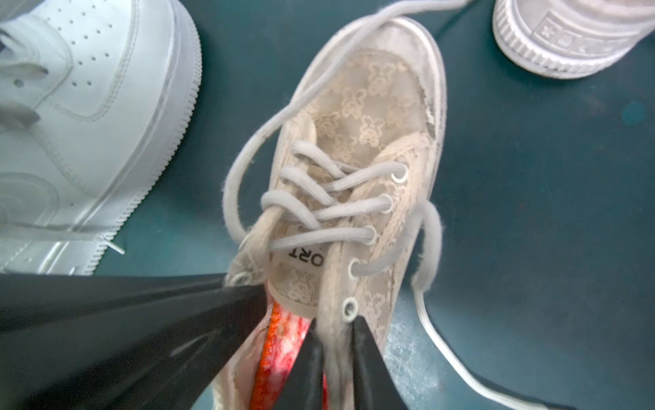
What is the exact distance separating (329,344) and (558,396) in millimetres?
167

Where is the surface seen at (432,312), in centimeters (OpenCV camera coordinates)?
(7.0, 6.9, 15.5)

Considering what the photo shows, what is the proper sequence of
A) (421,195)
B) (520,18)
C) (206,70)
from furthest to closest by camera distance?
(206,70) → (520,18) → (421,195)

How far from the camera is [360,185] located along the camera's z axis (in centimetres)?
11.1

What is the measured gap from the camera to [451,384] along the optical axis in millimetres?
150

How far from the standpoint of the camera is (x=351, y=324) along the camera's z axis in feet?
0.276

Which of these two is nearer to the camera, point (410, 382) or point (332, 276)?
point (332, 276)

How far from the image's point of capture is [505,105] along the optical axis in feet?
0.505

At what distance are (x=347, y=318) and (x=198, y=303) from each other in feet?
0.166

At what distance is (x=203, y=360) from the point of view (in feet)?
0.247

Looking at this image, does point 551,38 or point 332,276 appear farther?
point 551,38

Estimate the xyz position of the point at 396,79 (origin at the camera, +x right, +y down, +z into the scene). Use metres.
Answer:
(0.039, -0.067, 0.133)

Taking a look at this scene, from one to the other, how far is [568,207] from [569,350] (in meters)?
0.082

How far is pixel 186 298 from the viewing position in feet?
0.234

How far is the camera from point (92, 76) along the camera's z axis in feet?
0.457

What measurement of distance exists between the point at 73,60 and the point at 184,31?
0.068 metres

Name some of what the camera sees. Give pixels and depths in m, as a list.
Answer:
- shoe [362, 124]: 0.138 m

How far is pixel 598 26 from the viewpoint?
113 mm
